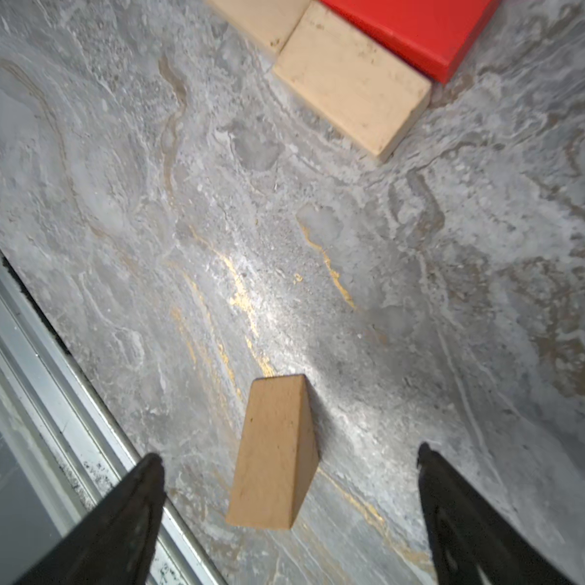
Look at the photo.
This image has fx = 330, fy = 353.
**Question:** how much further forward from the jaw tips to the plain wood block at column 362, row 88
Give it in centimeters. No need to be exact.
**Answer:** About 8 centimeters, forward only.

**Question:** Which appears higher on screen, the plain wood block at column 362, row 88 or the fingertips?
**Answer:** In the image, the plain wood block at column 362, row 88 appears higher than the fingertips.

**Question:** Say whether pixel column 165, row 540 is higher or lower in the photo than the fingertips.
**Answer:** Pixel column 165, row 540 is lower in the photo.

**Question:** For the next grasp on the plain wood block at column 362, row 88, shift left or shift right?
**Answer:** I'm going with right.

